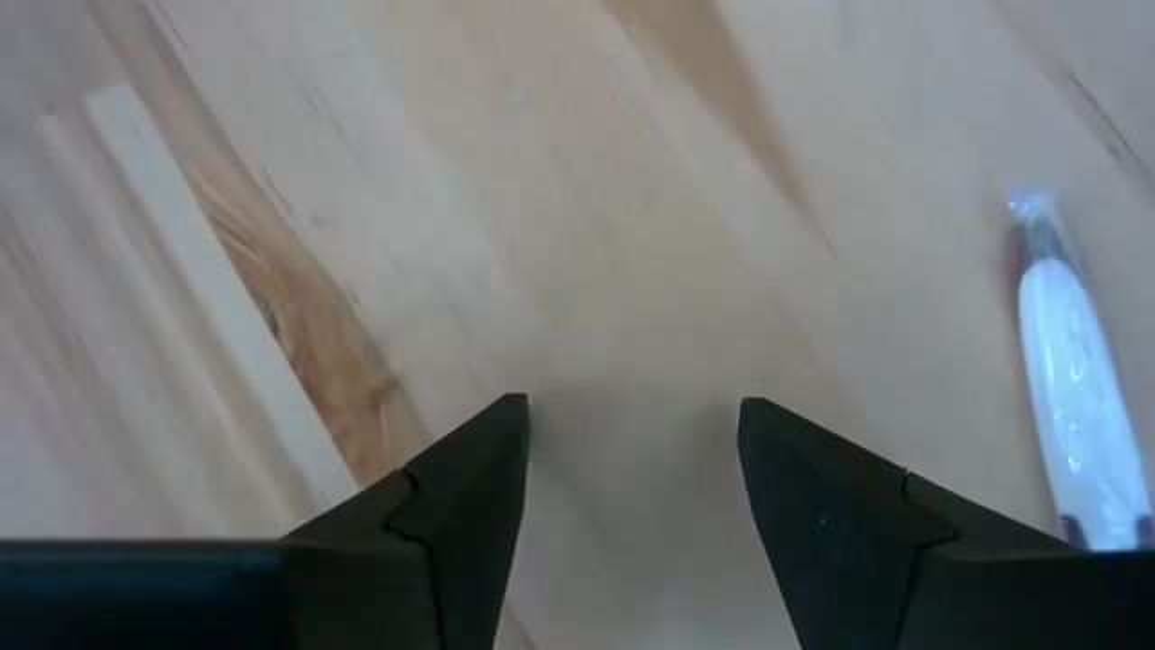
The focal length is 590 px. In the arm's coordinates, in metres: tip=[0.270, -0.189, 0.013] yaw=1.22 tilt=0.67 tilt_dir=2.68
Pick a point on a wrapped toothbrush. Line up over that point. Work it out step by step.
Wrapped toothbrush: pixel (1076, 407)
Spot straight below the gripper: (629, 437)
Error right in the picture ~ 0.089 m
Error up in the picture ~ 0.005 m
Picture right, in the arm's axes = (cos(yaw), sin(yaw)) = (cos(1.22), sin(1.22)) = (0.344, 0.939)
Picture up, in the arm's axes = (-sin(yaw), cos(yaw)) = (-0.939, 0.344)
Move = error right * picture right + error up * picture up = 0.089 * (0.344, 0.939) + 0.005 * (-0.939, 0.344) = (0.026, 0.085) m
New position = tip + move = (0.270, -0.189) + (0.026, 0.085) = (0.296, -0.104) m
Distance to move = sqrt(0.026**2 + 0.085**2) = 0.089 m
Lined up before moving (within 0.02 m)? 0.089 >= 0.02, so no
